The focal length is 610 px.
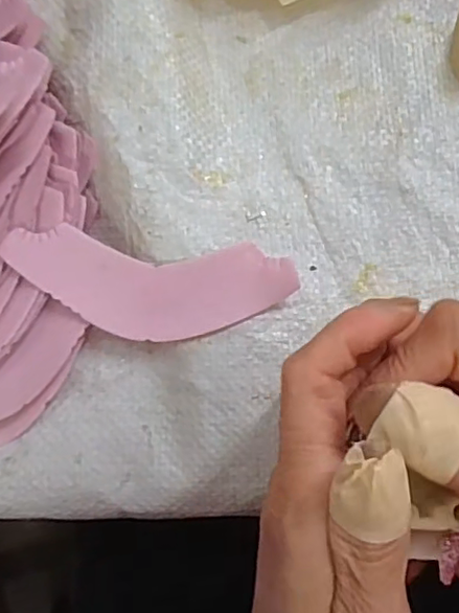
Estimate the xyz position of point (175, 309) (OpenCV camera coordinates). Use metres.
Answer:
(-0.021, 0.001, 0.257)

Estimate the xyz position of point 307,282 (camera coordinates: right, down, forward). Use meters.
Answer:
(0.035, -0.010, 0.264)

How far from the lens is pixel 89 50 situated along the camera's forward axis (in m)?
0.274

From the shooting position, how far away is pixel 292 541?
0.160 m

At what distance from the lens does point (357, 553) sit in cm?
15.3

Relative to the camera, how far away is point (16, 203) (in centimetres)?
26.1

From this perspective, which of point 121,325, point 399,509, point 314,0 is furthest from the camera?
point 314,0

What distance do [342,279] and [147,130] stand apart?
106 mm

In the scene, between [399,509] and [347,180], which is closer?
[399,509]

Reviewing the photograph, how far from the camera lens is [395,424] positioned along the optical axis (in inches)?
6.11

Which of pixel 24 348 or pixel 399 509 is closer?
pixel 399 509

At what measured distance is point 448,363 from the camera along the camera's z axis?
16.3 centimetres

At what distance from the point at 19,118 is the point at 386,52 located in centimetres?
16.2

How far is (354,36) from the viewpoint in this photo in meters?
0.280

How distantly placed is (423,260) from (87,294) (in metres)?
0.143

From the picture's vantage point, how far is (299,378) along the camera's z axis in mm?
171

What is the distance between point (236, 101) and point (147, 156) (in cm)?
5.2

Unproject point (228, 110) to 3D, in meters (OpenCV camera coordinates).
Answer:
(0.000, -0.091, 0.283)

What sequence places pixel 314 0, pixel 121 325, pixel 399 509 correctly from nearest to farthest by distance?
pixel 399 509 → pixel 121 325 → pixel 314 0

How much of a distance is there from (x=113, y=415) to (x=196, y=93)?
0.145 m

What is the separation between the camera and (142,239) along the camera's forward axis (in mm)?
264

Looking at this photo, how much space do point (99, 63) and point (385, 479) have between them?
0.706 ft
